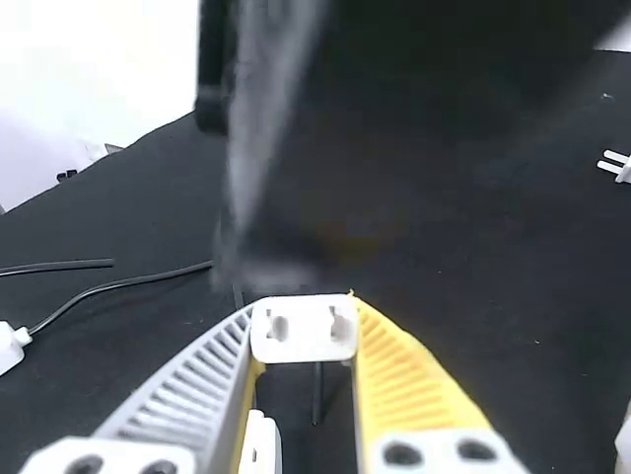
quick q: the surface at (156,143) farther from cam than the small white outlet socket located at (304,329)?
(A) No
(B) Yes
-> (B) Yes
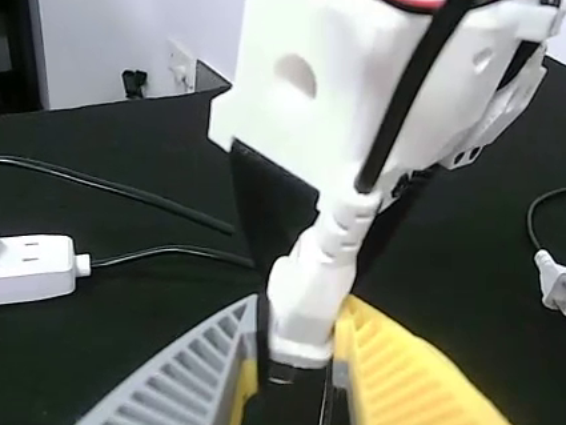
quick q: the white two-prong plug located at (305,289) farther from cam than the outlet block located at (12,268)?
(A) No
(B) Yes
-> (A) No
